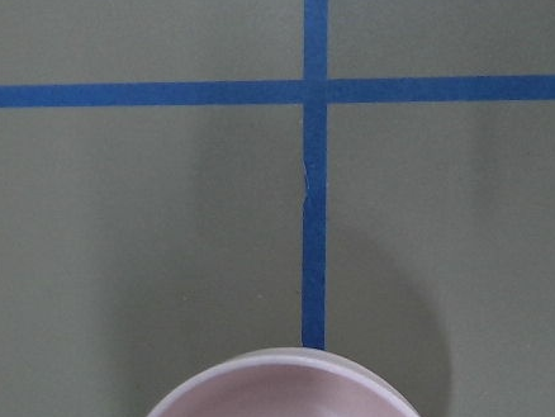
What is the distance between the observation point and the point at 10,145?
27.0 cm

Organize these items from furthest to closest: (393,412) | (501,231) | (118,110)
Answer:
(118,110) → (501,231) → (393,412)

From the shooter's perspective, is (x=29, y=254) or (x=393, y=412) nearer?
(x=393, y=412)

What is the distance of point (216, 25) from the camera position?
0.251m

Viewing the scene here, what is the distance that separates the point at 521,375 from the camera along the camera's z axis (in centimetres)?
24.5

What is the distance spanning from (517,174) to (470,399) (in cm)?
9.8

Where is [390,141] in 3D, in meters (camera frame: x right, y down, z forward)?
(0.048, -0.028, 0.244)

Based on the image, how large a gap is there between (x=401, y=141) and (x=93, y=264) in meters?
0.148

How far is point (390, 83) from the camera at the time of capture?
0.795 feet

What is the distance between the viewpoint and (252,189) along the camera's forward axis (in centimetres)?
25.5

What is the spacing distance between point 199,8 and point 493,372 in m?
0.200

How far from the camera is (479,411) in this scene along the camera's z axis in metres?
0.249

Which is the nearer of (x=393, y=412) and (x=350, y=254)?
(x=393, y=412)

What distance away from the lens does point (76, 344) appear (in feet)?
0.898

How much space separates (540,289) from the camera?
241 millimetres

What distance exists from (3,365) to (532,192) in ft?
0.821

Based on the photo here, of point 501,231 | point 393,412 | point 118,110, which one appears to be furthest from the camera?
point 118,110

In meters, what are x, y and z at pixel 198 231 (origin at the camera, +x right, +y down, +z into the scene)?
(-0.035, 0.010, 0.260)

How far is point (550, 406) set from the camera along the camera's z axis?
24.4 cm

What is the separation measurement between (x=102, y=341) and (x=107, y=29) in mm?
140

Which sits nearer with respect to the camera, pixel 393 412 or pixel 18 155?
pixel 393 412

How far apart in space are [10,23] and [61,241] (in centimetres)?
10.1

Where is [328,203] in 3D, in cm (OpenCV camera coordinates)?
(2.2, -0.2, 25.1)
